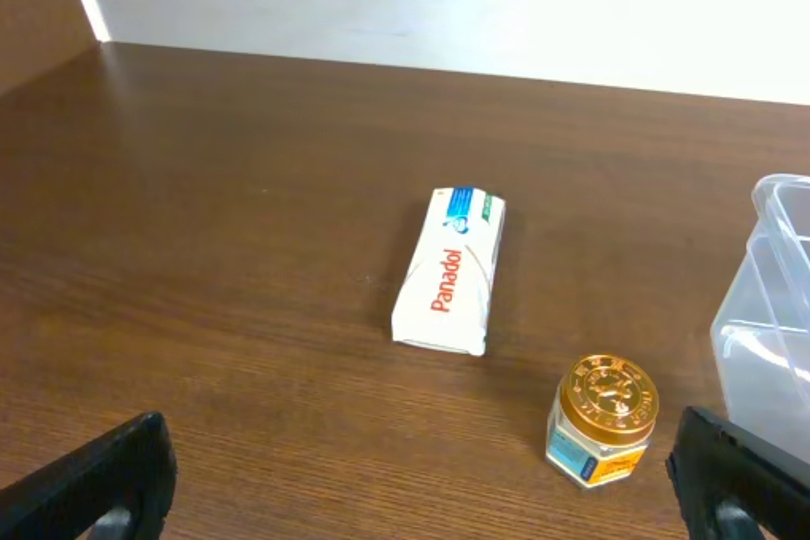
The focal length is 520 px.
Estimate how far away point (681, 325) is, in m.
0.310
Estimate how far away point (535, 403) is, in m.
0.269
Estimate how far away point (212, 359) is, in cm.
28.6
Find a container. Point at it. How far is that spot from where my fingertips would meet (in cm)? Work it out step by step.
Where the fingertips would meet: at (422, 437), depth ≈ 9.5 cm
Container: at (602, 419), depth ≈ 20.6 cm
Forward = object depth − fingertip depth = 20.6 − 9.5 = 11.1 cm
Right of the fingertips ≈ 7.1 cm
Down from the fingertips ≈ 3.2 cm
Straight-line distance = √(forward² + right² + down²) = √(11.1² + 7.1² + 3.2²) = 13.6 cm
